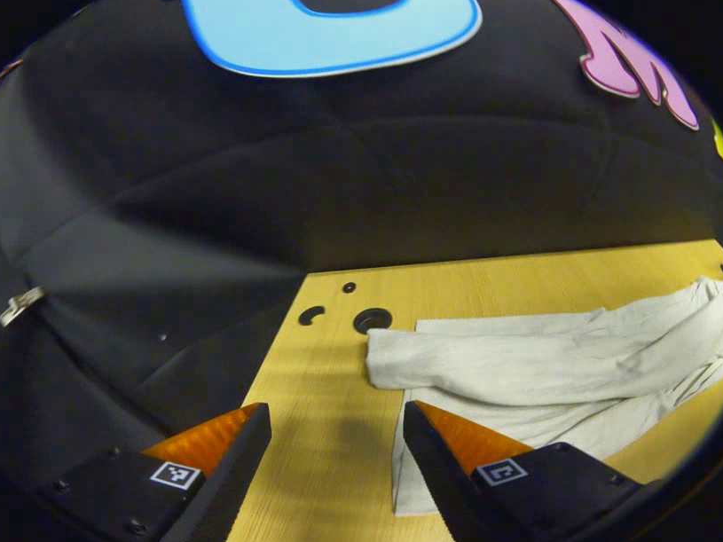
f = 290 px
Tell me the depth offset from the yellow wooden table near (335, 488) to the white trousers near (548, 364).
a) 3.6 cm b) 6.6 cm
b
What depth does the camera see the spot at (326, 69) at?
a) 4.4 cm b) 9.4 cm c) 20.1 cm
c
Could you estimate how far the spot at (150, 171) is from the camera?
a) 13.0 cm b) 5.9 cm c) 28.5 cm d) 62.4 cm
c
